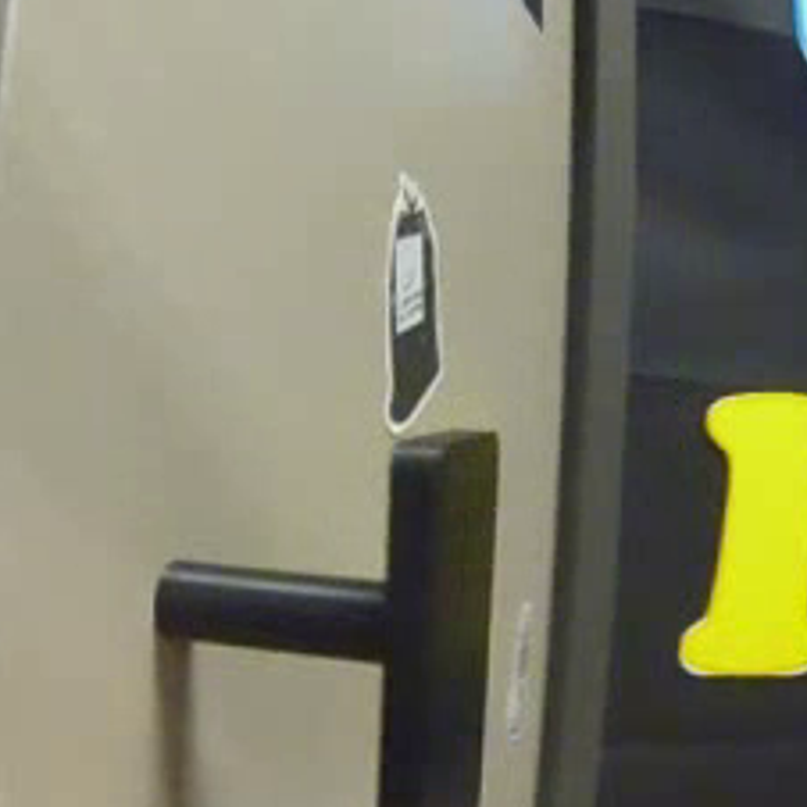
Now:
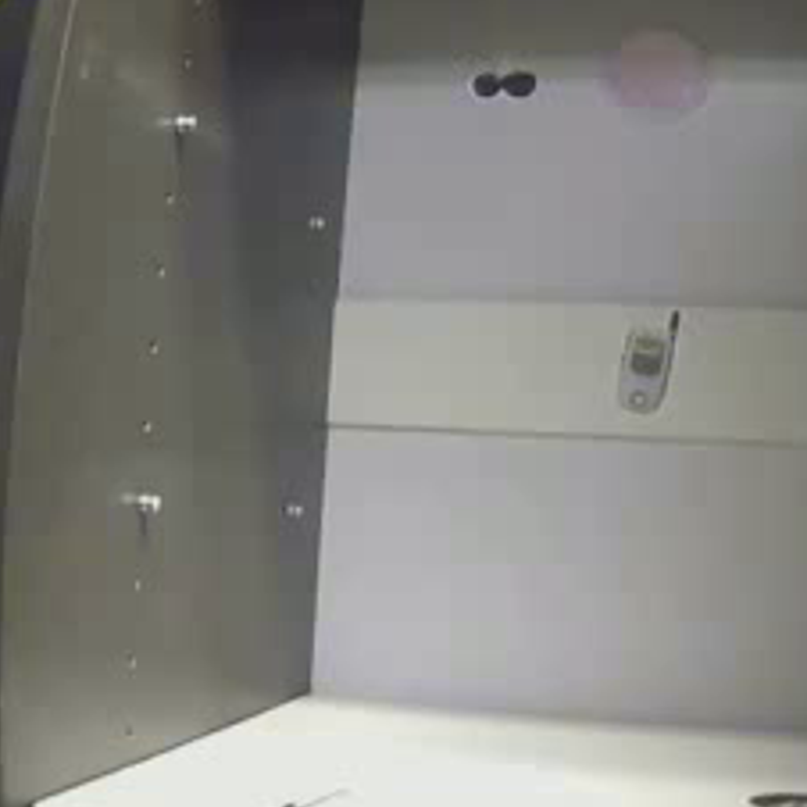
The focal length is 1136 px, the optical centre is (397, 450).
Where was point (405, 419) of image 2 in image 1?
hidden
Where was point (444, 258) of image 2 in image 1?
hidden
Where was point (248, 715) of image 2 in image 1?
out of view
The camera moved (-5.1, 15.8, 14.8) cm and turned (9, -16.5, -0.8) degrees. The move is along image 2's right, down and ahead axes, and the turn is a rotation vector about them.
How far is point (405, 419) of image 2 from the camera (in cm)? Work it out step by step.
Match in image 1: hidden, so can't triangulate
Depth ~ 56.7 cm
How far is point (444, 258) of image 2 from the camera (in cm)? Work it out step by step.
Match in image 1: hidden, so can't triangulate
Depth ~ 57.1 cm
